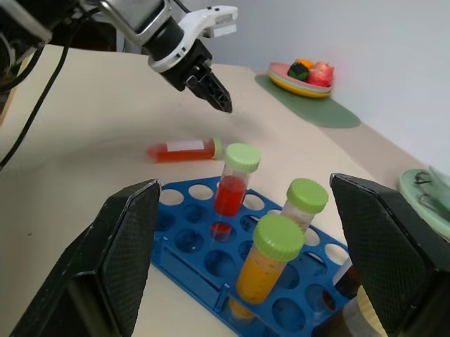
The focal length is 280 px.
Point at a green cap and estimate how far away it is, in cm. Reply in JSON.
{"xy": [278, 238], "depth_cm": 18.6}
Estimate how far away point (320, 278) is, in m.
0.259
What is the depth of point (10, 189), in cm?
30.7
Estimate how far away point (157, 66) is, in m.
0.318
